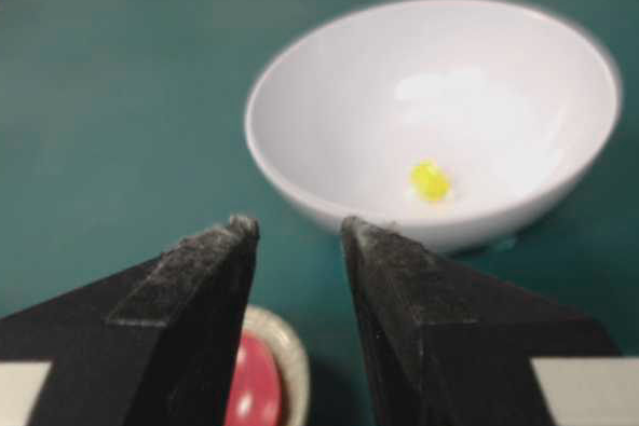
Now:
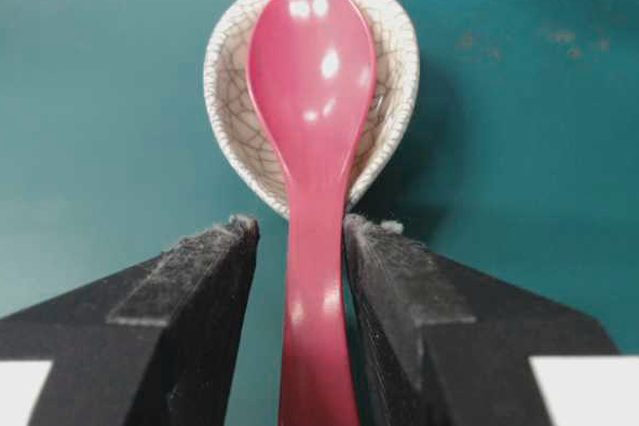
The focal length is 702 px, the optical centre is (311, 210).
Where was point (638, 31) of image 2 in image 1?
hidden
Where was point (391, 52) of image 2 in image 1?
[289, 381]
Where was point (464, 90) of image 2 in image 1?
[362, 396]
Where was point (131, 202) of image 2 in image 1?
out of view
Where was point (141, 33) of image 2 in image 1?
hidden
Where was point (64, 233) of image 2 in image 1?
out of view
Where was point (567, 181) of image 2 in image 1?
out of view
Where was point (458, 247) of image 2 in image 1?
out of view
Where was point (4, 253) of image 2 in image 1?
out of view
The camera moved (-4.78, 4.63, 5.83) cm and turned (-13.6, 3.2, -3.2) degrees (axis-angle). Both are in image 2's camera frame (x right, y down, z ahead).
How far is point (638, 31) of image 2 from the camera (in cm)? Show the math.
In image 1: hidden, so can't triangulate
Depth ~ 23.5 cm
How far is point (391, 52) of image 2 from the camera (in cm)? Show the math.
In image 1: (289, 381)
Lens distortion: small
Corrected for the turn = (289, 381) rotated by (13.6, -3.2, 3.2) degrees = (246, 209)
Disparity in y = 209 - 52 = 157 px
Pixels from centre = 209 - 210 = -1 px
Depth = (focal length * move down - pixels from centre * move ahead) / disparity = (702 * 4.63 - (-1) * 5.83) / 157 = (3250.26 - (-5.83)) / 157 = 3256.09 / 157 = 20.7 cm
